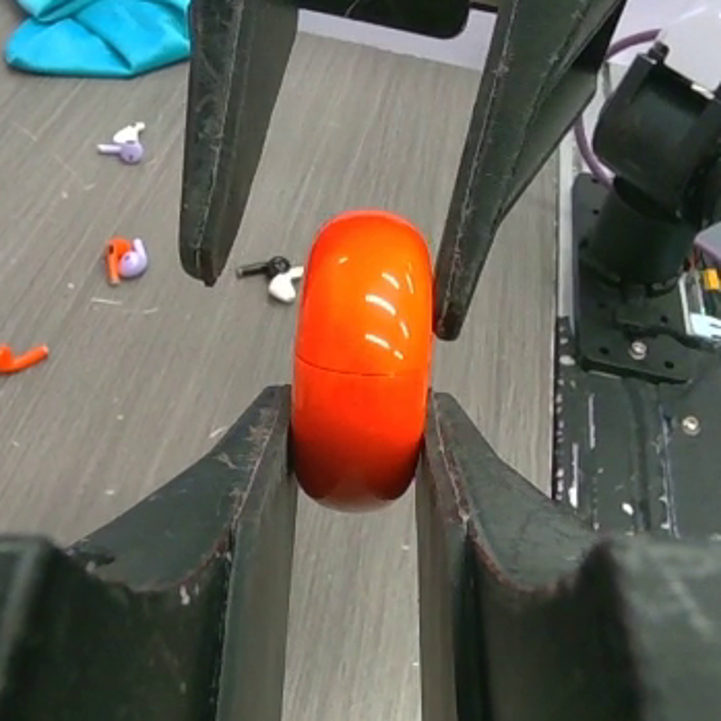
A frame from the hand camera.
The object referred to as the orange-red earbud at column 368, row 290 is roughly 45mm long.
